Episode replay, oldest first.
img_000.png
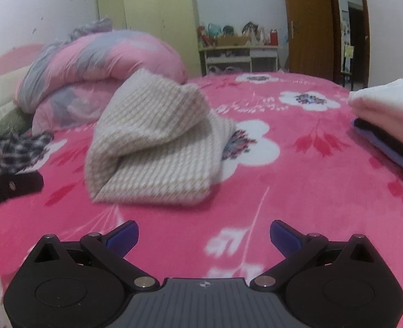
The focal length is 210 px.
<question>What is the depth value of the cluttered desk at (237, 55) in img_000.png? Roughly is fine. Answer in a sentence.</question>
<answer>The camera is separated from the cluttered desk at (237, 55) in img_000.png by 188 cm.</answer>
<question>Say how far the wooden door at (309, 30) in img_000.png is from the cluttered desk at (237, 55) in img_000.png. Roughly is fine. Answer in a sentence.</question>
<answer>In the real scene, the wooden door at (309, 30) in img_000.png and the cluttered desk at (237, 55) in img_000.png are separated by 90 cm, point to point.</answer>
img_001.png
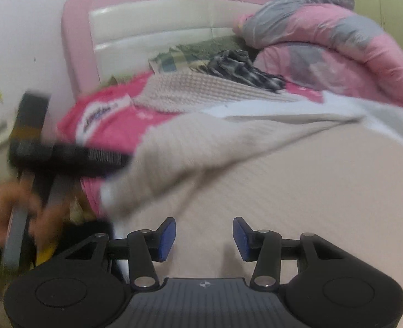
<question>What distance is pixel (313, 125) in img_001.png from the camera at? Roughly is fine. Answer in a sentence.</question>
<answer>Along the camera's viewing axis, pixel (313, 125) in img_001.png is 37 cm out.</answer>
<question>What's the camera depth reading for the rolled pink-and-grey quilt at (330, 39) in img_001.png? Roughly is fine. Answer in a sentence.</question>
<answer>The depth at the rolled pink-and-grey quilt at (330, 39) in img_001.png is 50 cm.</answer>
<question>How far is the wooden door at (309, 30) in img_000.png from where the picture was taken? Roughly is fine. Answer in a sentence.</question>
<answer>The wooden door at (309, 30) in img_000.png appears at a camera distance of 167 cm.</answer>
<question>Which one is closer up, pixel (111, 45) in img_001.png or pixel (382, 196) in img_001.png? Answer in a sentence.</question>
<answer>Looking at pixel (111, 45) in img_001.png and pixel (382, 196) in img_001.png, the camera sits closer to pixel (382, 196) in img_001.png.</answer>
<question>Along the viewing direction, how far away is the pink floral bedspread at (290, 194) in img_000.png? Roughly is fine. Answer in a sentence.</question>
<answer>The pink floral bedspread at (290, 194) in img_000.png has a depth from the camera of 26 cm.</answer>
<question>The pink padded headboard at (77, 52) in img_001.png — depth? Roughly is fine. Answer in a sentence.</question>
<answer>The range from the camera to the pink padded headboard at (77, 52) in img_001.png is 71 cm.</answer>
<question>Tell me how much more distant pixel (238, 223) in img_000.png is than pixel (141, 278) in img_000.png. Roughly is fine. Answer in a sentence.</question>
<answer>With pixel (141, 278) in img_000.png set to zero depth, pixel (238, 223) in img_000.png sits at 17 cm.</answer>
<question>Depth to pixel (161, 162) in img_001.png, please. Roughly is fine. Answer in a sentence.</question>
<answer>Pixel (161, 162) in img_001.png has a depth from the camera of 23 cm.</answer>
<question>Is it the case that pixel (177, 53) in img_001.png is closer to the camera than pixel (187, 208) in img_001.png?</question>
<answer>Nope</answer>
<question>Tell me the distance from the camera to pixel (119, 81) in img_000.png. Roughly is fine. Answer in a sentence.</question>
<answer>Pixel (119, 81) in img_000.png appears at a camera distance of 67 cm.</answer>
